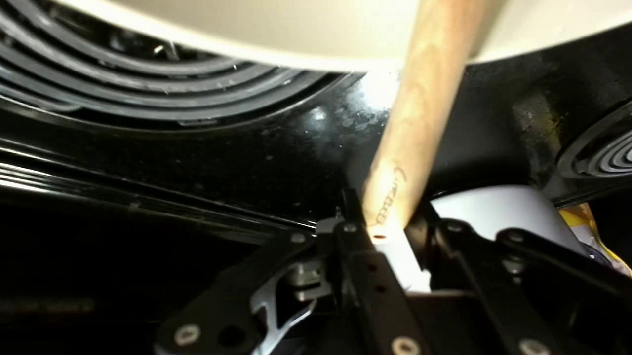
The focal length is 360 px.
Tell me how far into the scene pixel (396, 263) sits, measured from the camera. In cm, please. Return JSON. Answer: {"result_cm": 37.6}
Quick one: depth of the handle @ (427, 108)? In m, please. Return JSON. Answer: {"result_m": 0.129}
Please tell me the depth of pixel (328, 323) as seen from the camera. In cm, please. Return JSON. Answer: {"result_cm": 43.0}
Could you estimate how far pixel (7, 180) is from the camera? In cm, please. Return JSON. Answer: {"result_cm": 21.3}
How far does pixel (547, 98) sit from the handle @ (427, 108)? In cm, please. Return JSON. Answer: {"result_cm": 19.5}
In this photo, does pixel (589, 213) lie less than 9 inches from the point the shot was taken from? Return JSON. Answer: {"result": false}
